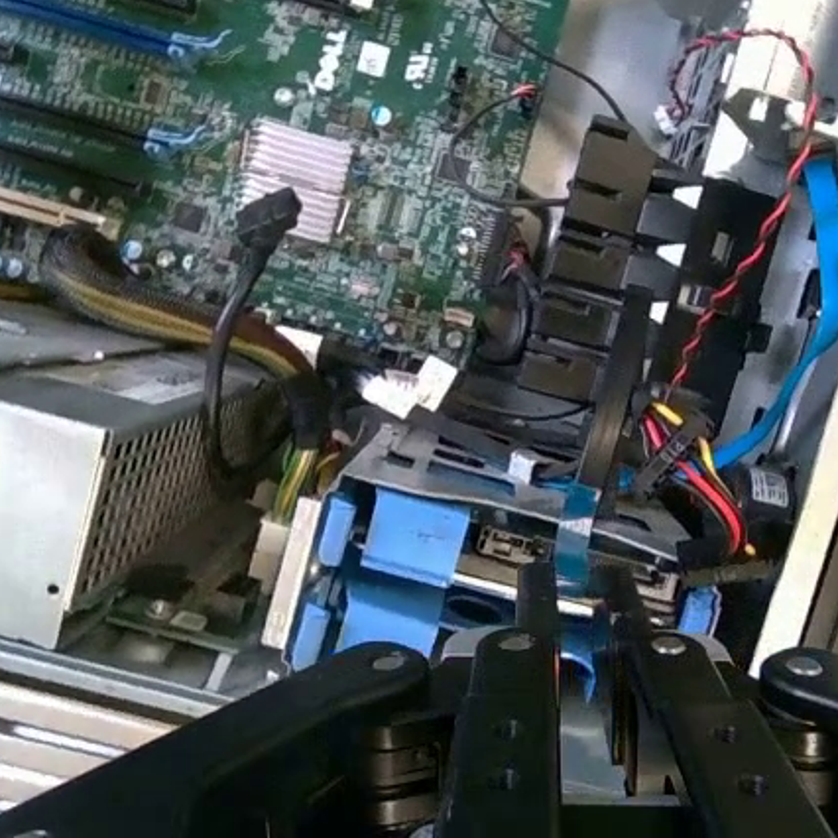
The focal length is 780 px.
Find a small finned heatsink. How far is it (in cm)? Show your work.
Position in the image: (294, 158)
Edge pixels: (240, 166), (342, 196)
Size in pixels = √((342 − 240)² + (196 − 166)²) = 106 px
True size ≈ 4.6 cm
Distance = focal length × true size ÷ size in pixels = 780 × 4.6 ÷ 106 = 33.8 cm
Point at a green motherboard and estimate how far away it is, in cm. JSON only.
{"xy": [223, 71], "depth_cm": 33.8}
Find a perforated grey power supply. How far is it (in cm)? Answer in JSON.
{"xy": [28, 477], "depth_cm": 20.2}
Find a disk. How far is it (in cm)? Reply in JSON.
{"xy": [425, 536], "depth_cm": 21.8}
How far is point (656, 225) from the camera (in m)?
0.271
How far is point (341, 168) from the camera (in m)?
0.335
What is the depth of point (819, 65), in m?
0.265
